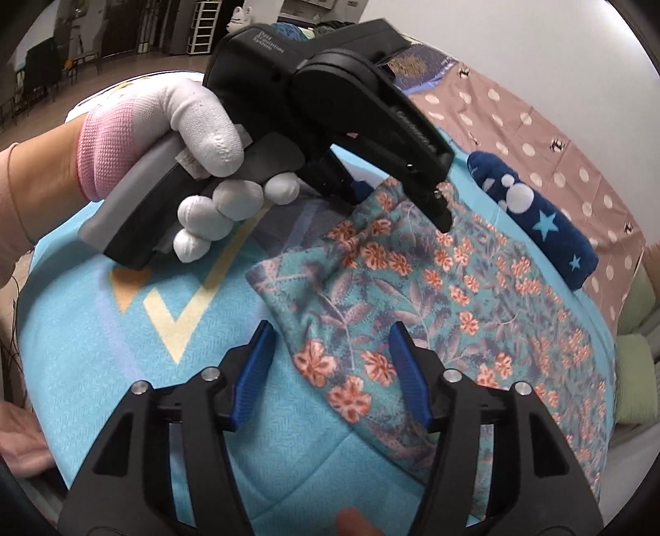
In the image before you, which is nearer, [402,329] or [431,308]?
[402,329]

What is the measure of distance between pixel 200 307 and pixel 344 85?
0.112m

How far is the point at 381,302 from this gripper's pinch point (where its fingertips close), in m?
0.030

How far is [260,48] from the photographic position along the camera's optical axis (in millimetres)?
68

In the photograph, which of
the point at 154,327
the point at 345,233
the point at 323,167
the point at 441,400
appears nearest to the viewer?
the point at 441,400

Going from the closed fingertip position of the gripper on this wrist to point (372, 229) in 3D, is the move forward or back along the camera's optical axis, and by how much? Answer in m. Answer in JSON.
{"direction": "forward", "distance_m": 0.023}

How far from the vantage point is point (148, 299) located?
0.327ft

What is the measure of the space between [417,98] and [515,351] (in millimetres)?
1115

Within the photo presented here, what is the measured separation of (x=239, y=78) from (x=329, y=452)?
0.159 m

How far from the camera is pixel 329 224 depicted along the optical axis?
0.558 ft

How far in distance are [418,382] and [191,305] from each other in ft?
0.335

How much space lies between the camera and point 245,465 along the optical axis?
0.222 feet

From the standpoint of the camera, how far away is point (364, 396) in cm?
9.0

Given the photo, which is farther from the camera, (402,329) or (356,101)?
(402,329)

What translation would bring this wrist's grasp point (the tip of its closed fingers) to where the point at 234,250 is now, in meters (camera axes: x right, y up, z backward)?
(-0.053, 0.042, -0.003)

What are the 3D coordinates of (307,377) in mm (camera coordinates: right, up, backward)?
(-9, -47, -96)

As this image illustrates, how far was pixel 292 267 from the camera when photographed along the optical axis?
0.112 metres

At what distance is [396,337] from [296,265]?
5.5cm

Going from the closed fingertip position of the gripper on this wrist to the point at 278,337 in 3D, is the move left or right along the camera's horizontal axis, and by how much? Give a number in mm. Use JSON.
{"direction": "left", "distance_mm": 25}

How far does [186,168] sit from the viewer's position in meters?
0.093

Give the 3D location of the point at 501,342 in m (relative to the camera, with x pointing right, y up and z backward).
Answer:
(0.127, -0.060, -0.150)

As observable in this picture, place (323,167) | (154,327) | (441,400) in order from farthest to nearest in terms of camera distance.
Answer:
(323,167)
(154,327)
(441,400)

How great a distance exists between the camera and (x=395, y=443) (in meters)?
0.082

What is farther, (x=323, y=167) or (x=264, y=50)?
(x=323, y=167)

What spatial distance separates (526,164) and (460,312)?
42.02 inches

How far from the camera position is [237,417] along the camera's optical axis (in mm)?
60

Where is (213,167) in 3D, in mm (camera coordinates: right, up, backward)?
(-45, 36, -85)
